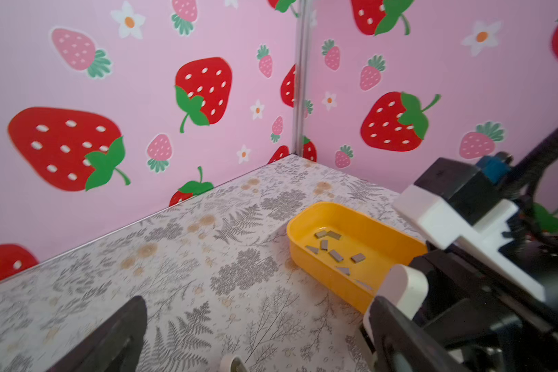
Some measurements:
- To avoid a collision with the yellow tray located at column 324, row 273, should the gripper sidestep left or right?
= left
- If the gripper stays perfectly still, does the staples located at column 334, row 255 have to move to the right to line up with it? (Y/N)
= N
